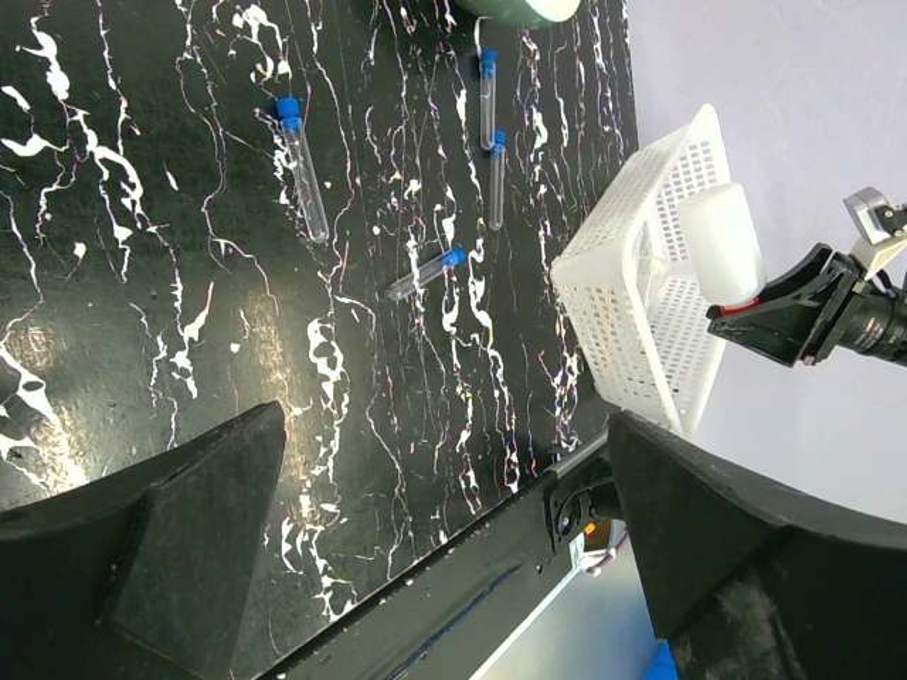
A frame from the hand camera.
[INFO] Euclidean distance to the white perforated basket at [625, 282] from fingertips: 14.8 inches.
